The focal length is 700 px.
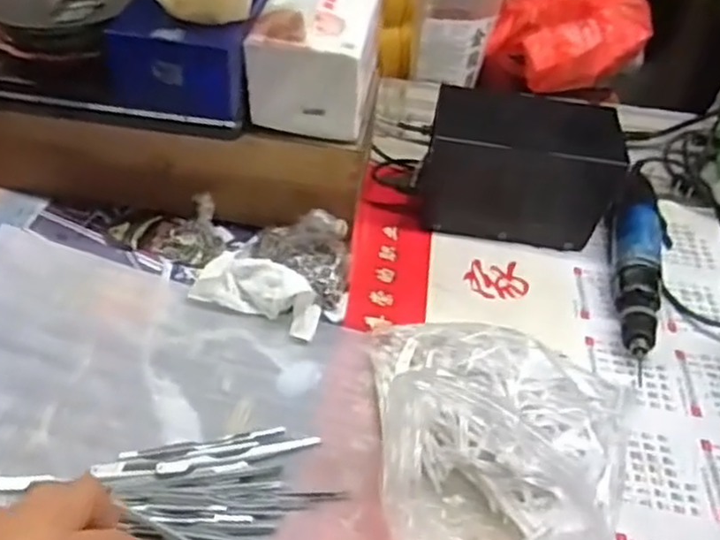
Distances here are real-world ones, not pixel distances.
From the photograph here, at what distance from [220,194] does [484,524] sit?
0.345 meters

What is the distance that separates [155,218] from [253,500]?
0.300 m

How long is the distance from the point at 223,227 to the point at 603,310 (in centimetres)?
33.6

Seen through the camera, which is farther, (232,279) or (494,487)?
(232,279)

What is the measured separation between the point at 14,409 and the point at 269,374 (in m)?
0.172

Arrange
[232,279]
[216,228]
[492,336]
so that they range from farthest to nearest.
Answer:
[216,228]
[232,279]
[492,336]

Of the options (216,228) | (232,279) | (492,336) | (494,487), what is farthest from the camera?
(216,228)

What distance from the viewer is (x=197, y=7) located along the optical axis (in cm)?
48.3

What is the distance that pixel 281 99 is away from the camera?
21.29 inches

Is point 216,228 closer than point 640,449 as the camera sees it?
No

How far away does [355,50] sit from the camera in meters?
0.516

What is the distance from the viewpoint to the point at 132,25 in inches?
19.58

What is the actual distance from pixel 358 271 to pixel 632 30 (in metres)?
0.488

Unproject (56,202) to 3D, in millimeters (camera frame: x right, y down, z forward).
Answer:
(-276, -61, 628)

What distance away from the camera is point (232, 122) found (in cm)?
54.5

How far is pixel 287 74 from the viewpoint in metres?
0.525

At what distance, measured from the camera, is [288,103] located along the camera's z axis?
1.782 ft

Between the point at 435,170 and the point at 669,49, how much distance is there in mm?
1175

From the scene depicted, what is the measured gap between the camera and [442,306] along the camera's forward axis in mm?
579

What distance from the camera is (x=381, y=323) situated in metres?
0.557

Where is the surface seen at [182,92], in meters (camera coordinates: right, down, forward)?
(-0.134, -0.134, 0.518)

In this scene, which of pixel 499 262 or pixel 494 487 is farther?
pixel 499 262

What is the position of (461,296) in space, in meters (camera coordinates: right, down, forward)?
(0.085, 0.022, 0.589)
